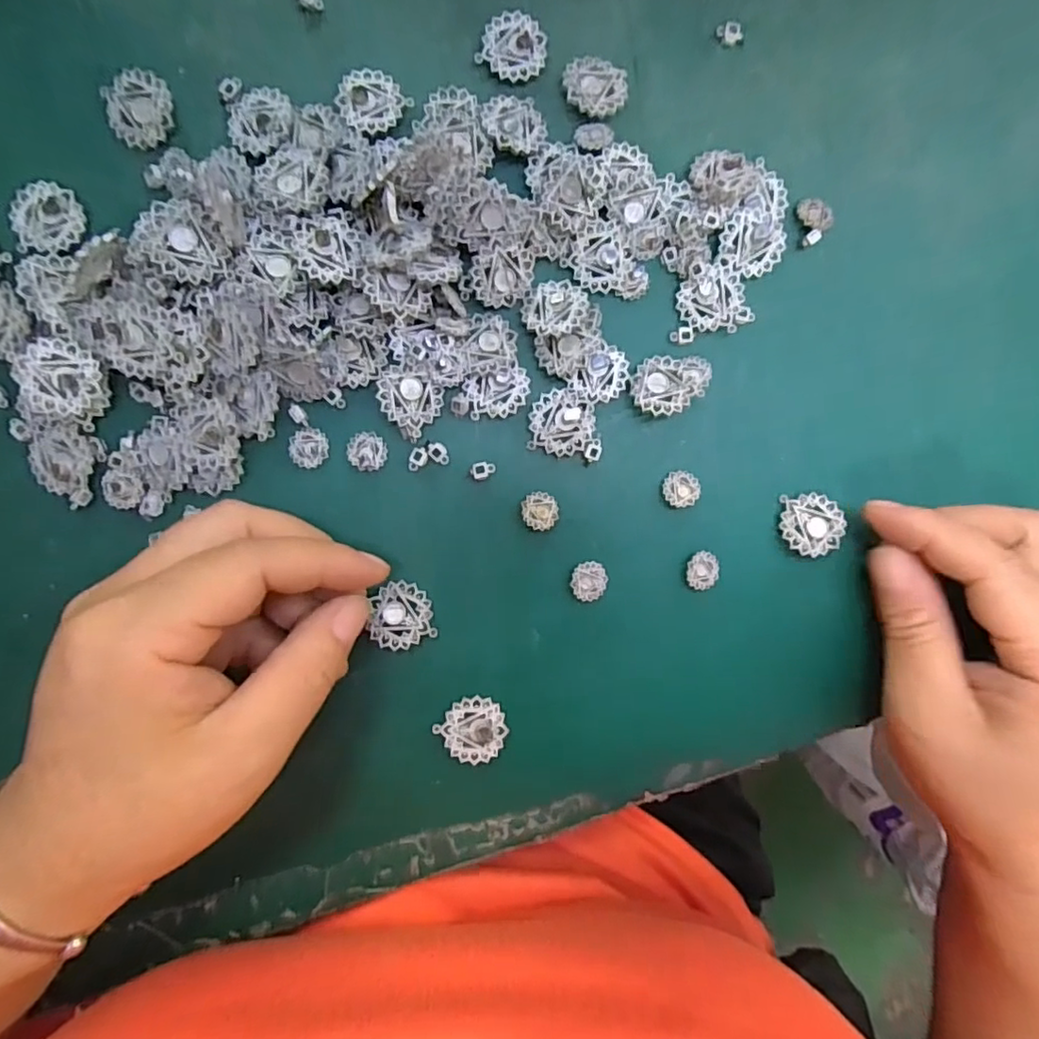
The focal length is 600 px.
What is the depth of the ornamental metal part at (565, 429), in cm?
21.7
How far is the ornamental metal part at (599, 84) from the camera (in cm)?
21.5
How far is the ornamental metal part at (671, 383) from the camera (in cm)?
21.8
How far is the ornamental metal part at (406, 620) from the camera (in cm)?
21.5
